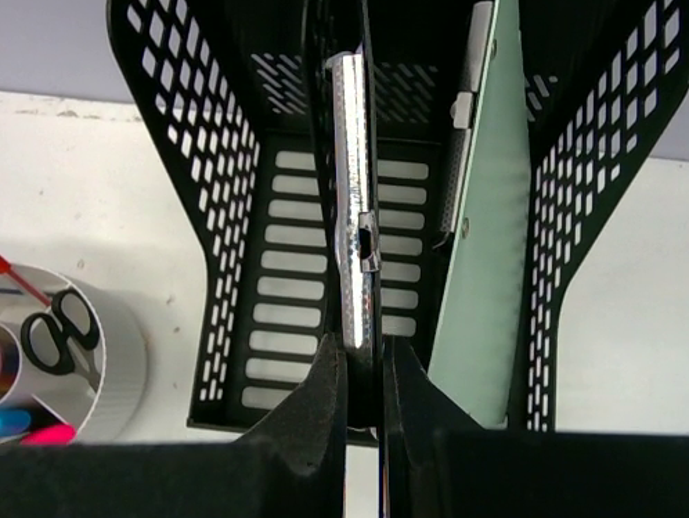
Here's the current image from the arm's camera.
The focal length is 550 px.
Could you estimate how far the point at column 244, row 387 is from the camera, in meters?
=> 0.458m.
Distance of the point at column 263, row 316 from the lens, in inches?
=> 18.6in.
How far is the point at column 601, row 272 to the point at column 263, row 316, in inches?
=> 11.7in.
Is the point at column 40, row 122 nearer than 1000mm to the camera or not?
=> Yes.
